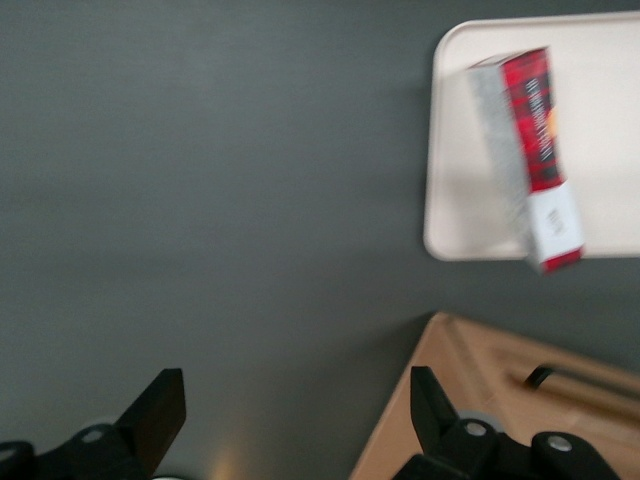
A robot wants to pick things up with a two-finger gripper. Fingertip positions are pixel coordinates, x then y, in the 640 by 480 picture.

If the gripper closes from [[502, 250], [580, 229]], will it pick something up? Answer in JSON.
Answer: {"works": false, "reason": "off_balance"}

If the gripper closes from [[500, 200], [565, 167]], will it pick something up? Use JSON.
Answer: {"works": true}

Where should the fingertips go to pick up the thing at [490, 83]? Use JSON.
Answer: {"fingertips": [[490, 186], [569, 150]]}

